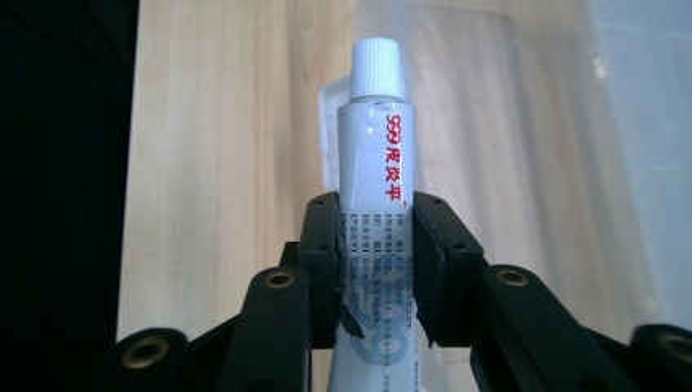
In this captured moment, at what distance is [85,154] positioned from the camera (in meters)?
0.237

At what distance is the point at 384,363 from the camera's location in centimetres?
9.2

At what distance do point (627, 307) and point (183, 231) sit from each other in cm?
36.3

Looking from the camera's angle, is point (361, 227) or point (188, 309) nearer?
point (361, 227)

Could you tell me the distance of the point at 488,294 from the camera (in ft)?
0.216

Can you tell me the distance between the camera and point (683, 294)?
31.9cm

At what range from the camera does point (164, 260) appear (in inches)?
9.08

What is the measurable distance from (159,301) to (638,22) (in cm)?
53.3

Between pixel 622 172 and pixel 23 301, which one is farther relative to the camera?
pixel 622 172

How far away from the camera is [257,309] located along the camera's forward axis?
61 millimetres

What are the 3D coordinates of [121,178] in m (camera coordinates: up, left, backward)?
(0.011, 0.151, -0.238)

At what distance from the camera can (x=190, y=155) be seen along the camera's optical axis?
0.816 ft

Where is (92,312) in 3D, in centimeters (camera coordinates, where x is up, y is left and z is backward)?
(-7.3, 15.7, -21.8)

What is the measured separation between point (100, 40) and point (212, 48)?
0.079 m

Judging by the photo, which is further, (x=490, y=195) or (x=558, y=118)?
(x=558, y=118)

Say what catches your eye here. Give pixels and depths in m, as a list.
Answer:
- small white tube (376, 164): 0.094 m

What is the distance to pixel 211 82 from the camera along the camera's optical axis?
26.4 cm

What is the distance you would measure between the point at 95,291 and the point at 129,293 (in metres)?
0.021
